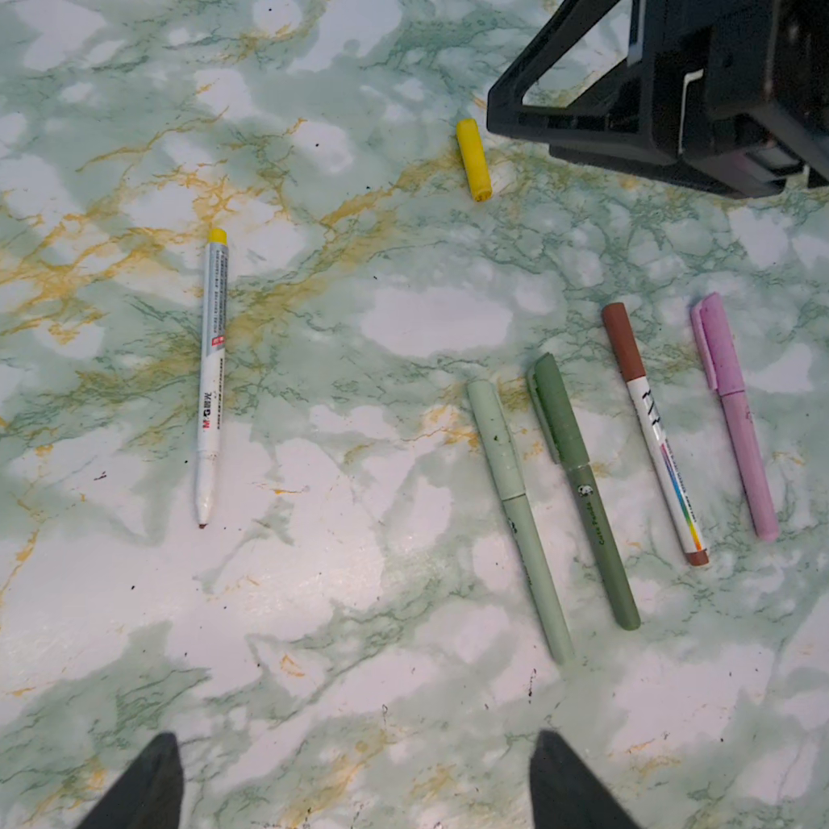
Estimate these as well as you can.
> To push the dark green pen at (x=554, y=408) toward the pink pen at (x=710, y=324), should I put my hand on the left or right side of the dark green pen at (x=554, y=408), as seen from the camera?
Left
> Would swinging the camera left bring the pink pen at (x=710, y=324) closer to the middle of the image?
No
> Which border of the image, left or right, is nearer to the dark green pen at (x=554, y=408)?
Right
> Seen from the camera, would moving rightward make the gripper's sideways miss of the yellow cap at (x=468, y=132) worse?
No
